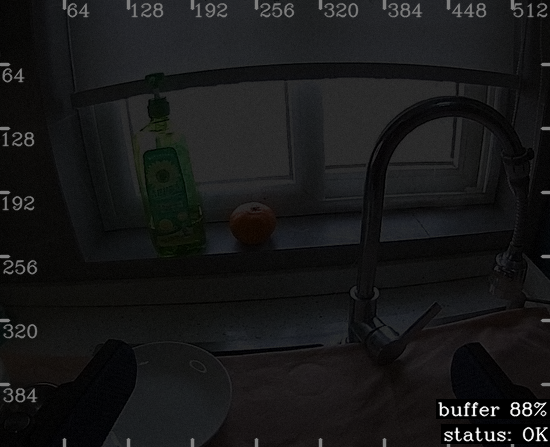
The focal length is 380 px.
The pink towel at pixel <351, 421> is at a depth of 14 inches.
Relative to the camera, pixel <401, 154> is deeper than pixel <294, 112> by 4 inches.
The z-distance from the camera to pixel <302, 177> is 26 inches.
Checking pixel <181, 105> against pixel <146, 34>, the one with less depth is pixel <146, 34>.
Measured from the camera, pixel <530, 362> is 15 inches away.
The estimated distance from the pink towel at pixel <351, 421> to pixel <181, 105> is 22 inches.
